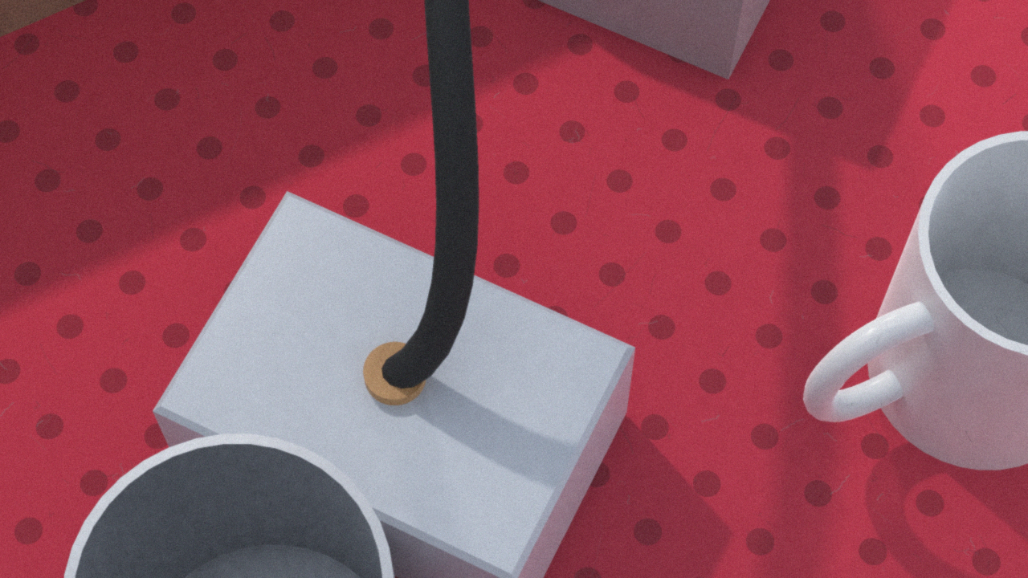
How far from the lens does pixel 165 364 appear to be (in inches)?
26.82

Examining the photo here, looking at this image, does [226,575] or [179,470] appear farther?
[226,575]

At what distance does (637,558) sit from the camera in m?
0.65

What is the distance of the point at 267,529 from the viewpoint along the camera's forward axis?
63.5 centimetres

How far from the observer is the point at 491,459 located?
60.4 centimetres

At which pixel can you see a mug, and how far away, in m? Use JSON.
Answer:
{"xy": [944, 351], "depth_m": 0.604}

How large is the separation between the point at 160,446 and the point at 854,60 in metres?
0.28

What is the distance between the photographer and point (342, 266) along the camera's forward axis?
2.069 ft

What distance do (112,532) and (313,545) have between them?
0.09 m

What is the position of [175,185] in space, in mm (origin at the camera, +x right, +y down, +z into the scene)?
(-120, -37, 710)

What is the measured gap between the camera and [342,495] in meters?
0.57

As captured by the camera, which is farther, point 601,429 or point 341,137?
point 341,137

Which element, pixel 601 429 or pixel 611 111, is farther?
pixel 611 111

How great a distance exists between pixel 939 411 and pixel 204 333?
233mm

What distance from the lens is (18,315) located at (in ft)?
2.26

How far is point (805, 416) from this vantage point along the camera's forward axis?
26.49 inches

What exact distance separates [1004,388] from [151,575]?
0.27 metres

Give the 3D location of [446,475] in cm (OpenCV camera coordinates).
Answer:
(-2.0, 5.6, 60.1)
